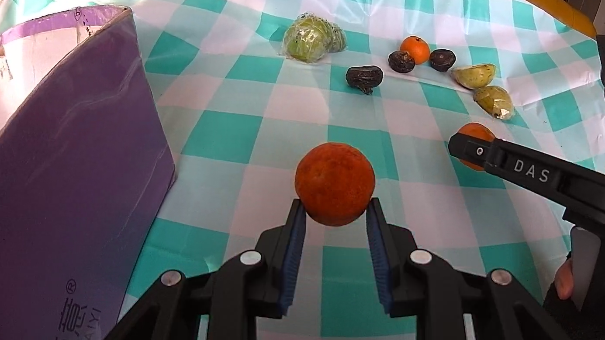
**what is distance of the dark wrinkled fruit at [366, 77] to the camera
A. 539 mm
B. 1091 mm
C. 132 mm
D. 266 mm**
D.

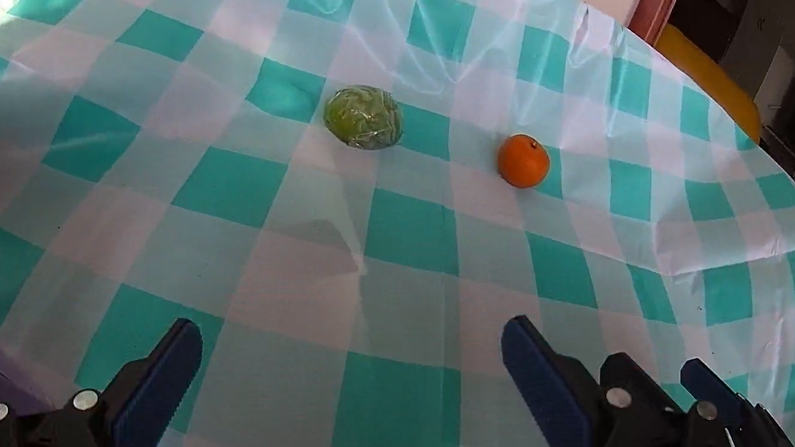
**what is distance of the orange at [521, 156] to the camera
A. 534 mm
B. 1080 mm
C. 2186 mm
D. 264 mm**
D.

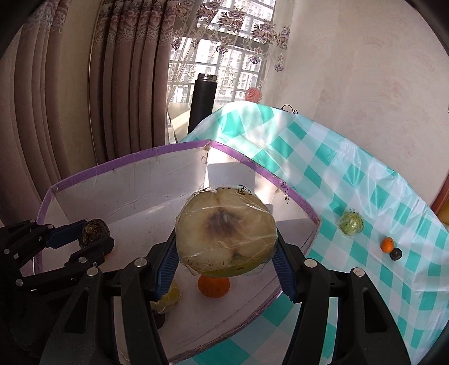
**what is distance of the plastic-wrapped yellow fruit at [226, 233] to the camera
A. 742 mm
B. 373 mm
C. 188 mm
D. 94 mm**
D.

